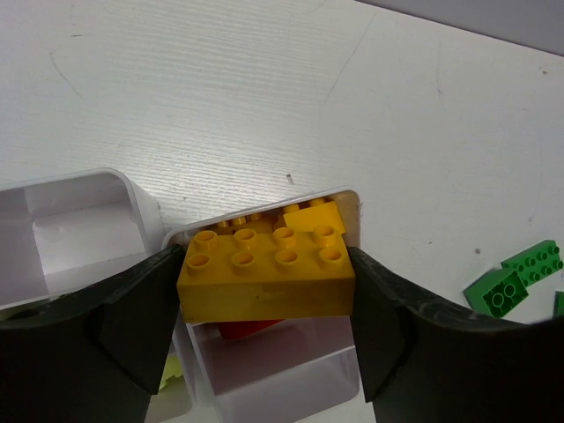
What's the spacing between the jaw tips and the yellow brick seen at 248,275? Tell me briefly.
Answer: The fingertips are 2.5 cm from the yellow brick seen at 248,275.
